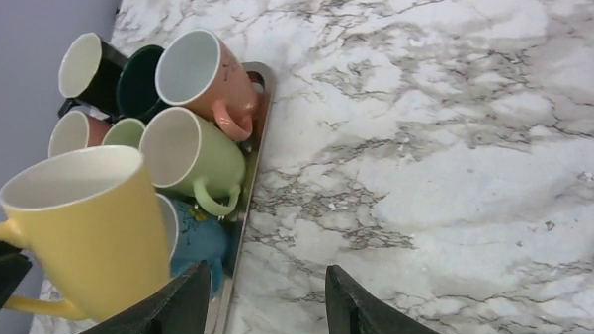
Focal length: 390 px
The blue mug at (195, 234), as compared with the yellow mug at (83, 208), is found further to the right in the image.
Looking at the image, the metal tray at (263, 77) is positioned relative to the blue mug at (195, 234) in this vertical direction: up.
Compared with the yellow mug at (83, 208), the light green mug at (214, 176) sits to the right in the photo.
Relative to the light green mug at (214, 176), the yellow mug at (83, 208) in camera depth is closer.
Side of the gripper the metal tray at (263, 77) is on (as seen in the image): left
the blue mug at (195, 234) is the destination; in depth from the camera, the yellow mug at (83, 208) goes farther
